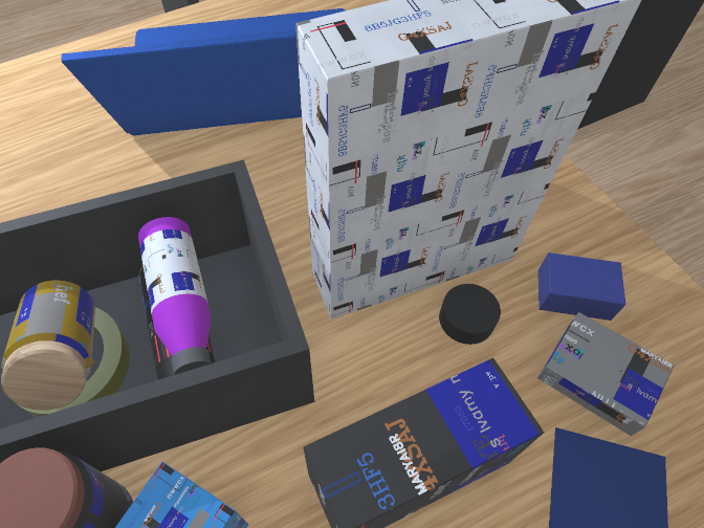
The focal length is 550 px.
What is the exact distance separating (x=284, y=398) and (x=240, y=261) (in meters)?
0.174

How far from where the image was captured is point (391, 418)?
15.77 inches

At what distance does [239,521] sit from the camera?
0.409m

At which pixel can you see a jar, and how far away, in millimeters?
(49,346), 402 millimeters

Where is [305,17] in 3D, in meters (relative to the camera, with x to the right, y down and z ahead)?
(-0.069, -0.361, 0.799)

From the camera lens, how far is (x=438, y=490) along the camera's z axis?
1.314ft

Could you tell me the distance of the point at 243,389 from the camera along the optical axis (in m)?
0.421

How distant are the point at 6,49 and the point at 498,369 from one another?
232.7cm

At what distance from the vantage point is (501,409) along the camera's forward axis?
1.336ft

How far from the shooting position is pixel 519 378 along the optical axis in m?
0.522

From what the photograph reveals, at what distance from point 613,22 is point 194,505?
42.4cm

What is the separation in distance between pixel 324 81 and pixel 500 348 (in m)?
0.333

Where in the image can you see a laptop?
(198,74)

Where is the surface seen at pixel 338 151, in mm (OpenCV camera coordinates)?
(-9, -73, 353)

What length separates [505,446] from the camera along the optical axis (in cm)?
39.3

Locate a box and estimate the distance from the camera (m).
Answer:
(439,132), 0.377 m

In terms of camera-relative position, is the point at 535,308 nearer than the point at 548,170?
No

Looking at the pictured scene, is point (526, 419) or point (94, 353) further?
point (94, 353)

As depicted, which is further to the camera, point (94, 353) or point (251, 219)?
point (94, 353)

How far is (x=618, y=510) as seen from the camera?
462 millimetres
